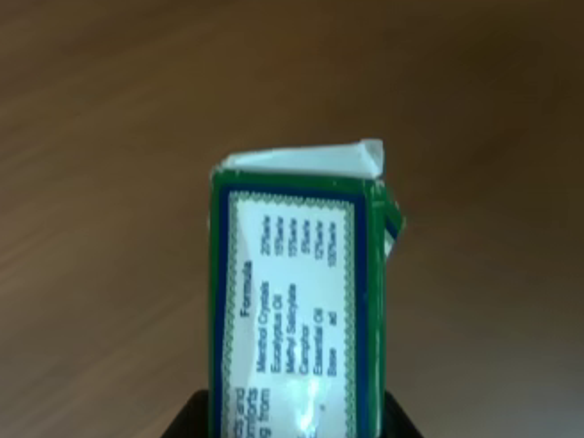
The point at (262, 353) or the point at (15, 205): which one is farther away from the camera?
point at (15, 205)
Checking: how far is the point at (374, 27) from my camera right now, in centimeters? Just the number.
25.1
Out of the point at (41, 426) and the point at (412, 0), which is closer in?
point at (41, 426)
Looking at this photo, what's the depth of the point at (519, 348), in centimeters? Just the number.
23.0
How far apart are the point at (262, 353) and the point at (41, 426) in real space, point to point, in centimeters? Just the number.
14.8
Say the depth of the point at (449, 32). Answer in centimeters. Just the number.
25.9
